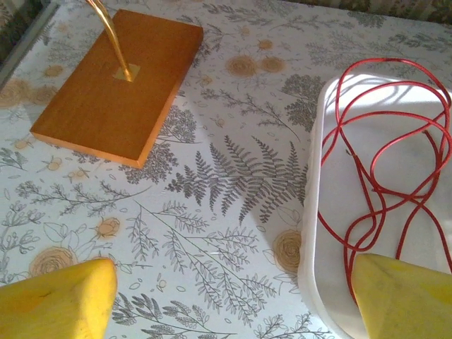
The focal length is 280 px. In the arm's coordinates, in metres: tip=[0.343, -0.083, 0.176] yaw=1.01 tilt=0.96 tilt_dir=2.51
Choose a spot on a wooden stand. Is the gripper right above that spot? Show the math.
Wooden stand: pixel (120, 85)
Where the gripper would land: (217, 300)
Offset right in the picture ~ -0.113 m
Offset up in the picture ~ 0.221 m
Picture right, in the arm's axes = (cos(yaw), sin(yaw)) = (cos(1.01), sin(1.01)) = (0.532, 0.847)
Picture up, in the arm's axes = (-sin(yaw), cos(yaw)) = (-0.847, 0.532)
Move = offset right * picture right + offset up * picture up = -0.113 * (0.532, 0.847) + 0.221 * (-0.847, 0.532) = (-0.247, 0.022) m
New position = tip + move = (0.343, -0.083) + (-0.247, 0.022) = (0.096, -0.061) m
Distance to move = sqrt((-0.247)**2 + 0.022**2) = 0.248 m
Lined up (within 0.02 m)? 0.248 >= 0.02, so no
